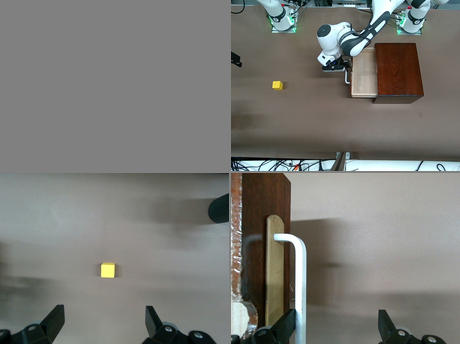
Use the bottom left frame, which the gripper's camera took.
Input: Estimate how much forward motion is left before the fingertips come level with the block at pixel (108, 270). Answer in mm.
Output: 353 mm
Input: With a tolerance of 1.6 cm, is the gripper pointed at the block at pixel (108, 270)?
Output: no
